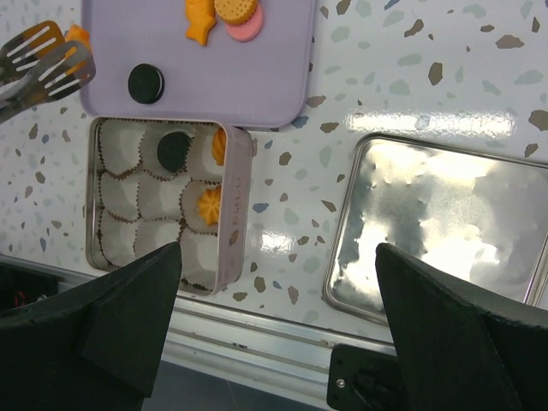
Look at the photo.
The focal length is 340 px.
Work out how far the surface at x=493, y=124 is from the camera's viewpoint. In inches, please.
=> 11.7 in
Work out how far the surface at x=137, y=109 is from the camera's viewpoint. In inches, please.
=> 16.5 in
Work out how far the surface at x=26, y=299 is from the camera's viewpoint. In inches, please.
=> 19.9 in
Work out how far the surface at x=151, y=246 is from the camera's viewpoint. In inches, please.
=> 16.2 in
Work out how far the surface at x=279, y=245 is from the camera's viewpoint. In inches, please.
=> 14.8 in
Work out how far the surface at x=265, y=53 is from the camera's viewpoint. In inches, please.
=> 14.2 in
